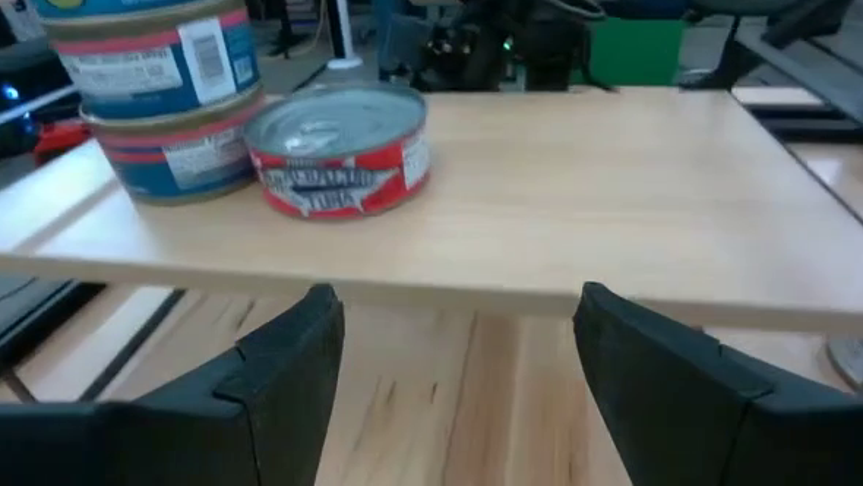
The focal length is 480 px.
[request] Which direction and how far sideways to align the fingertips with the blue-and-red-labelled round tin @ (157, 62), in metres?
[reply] left: 0.110 m
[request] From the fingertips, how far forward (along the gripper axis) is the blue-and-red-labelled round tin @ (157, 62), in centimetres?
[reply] around 9.6 cm
